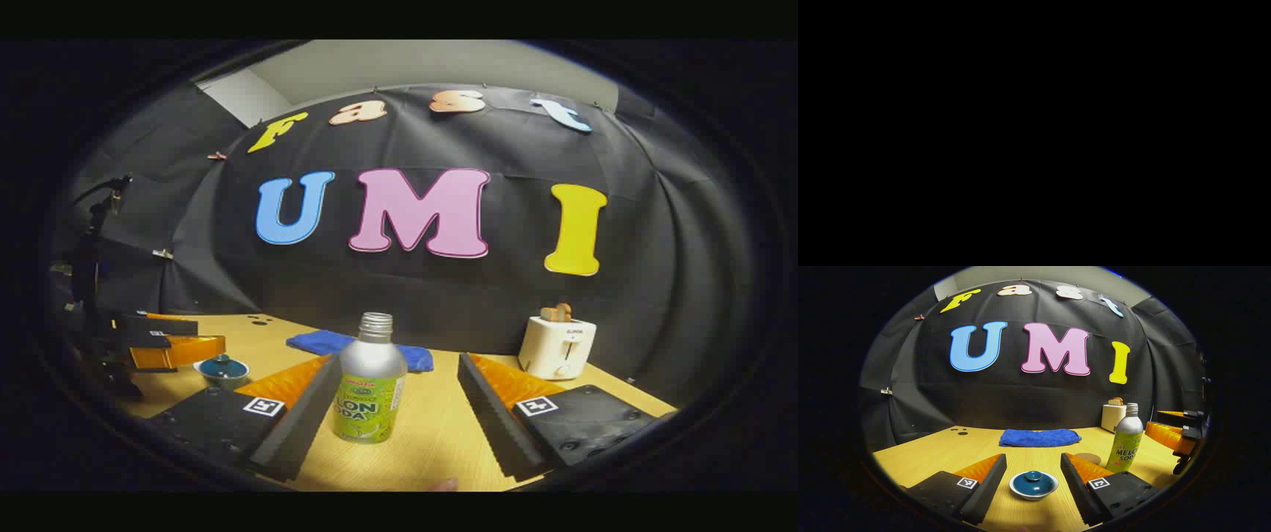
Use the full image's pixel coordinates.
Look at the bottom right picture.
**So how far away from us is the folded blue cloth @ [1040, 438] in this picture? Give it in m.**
Approx. 0.473 metres

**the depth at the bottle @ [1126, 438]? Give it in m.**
Approx. 0.148 metres

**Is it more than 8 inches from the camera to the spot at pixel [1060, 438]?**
Yes

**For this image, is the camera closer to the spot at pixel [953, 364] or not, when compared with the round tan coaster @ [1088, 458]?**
No

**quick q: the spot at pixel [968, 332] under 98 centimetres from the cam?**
Yes

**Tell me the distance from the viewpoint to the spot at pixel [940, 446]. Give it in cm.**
Approx. 32.2 centimetres

